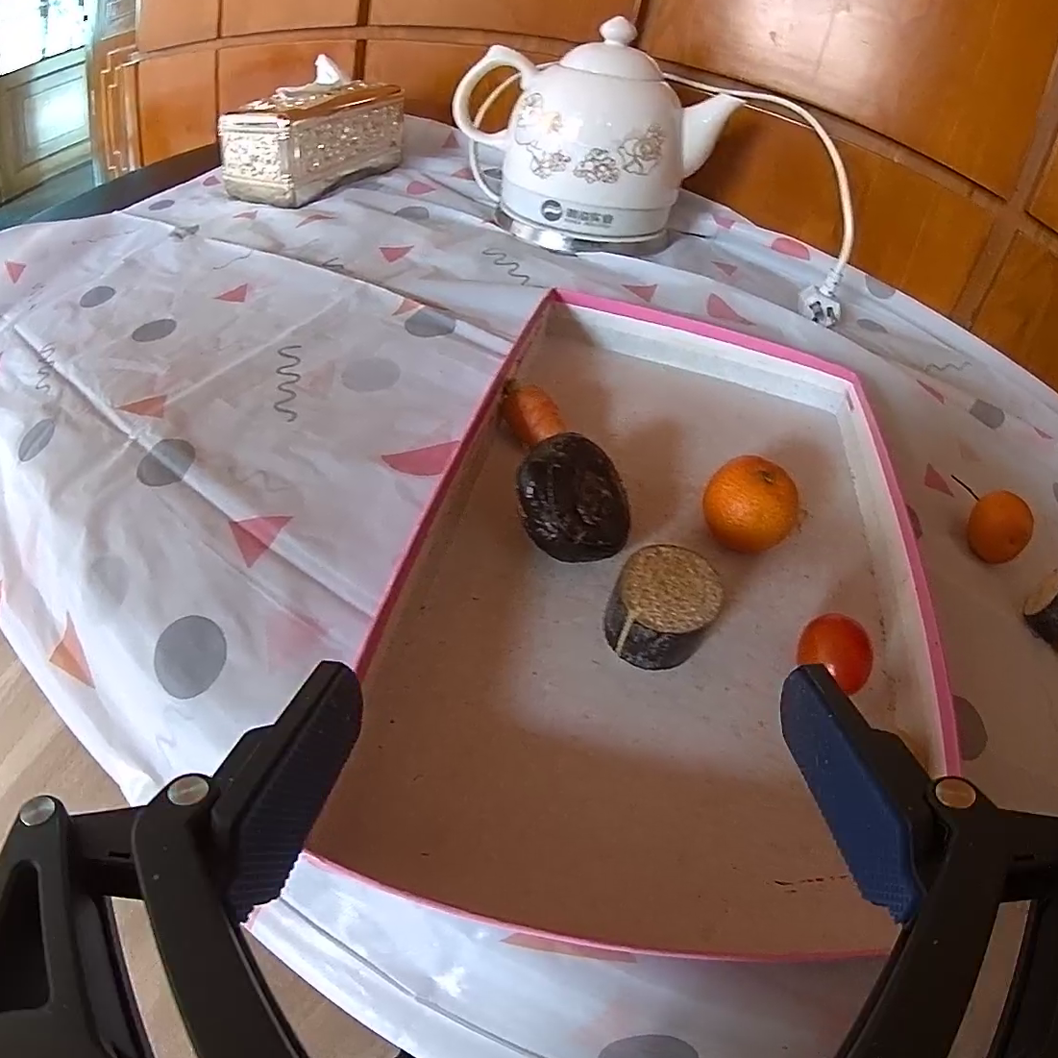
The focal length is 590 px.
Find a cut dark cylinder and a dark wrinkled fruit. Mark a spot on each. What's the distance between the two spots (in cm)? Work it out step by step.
Cut dark cylinder: at (665, 618), depth ≈ 17.7 cm
Dark wrinkled fruit: at (572, 496), depth ≈ 20.4 cm
Offset in the image plane ≈ 4.7 cm
Depth offset = 20.4 - 17.7 = 2.7 cm
Distance = sqrt(offset in the image plane^2 + depth offset^2) = sqrt(4.7^2 + 2.7^2) = 5.4 cm
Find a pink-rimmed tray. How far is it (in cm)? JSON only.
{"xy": [591, 779], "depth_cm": 16.3}
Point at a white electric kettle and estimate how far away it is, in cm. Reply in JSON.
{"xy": [595, 159], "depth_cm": 38.1}
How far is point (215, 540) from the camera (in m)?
0.199
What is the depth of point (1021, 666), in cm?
22.3
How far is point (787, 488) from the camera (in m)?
0.218
